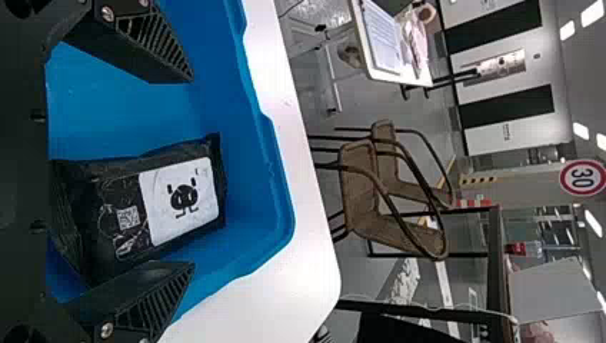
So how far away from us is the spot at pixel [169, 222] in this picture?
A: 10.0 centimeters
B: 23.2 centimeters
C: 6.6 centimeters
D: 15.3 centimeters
B
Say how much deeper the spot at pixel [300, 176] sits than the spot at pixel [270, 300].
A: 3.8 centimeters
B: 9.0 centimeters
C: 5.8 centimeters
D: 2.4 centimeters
B
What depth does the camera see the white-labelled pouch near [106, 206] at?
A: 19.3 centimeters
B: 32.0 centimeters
A
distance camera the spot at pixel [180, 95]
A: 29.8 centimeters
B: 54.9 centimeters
A
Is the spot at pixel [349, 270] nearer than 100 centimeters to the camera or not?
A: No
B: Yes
A
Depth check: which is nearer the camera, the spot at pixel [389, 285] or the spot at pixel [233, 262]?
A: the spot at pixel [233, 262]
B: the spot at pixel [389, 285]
A
